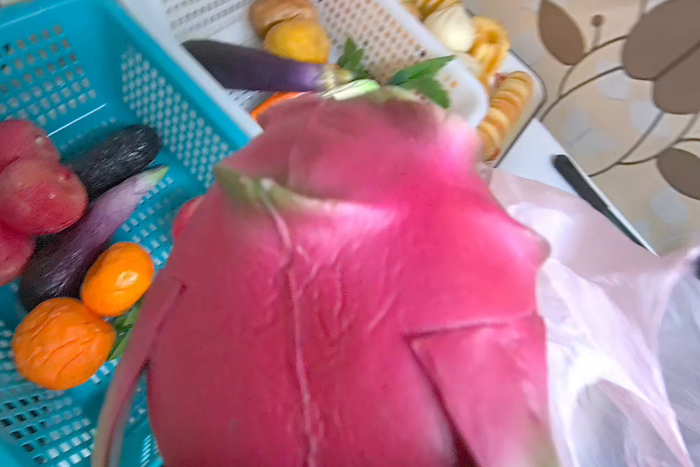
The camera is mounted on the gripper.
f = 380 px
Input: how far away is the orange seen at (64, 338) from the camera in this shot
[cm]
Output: 28.1 cm
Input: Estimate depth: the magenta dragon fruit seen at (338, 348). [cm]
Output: 5.9 cm
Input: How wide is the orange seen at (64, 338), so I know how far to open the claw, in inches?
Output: 2.5 in
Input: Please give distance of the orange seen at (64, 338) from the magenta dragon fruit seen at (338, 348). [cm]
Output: 31.3 cm
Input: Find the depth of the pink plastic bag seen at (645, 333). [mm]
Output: 253 mm
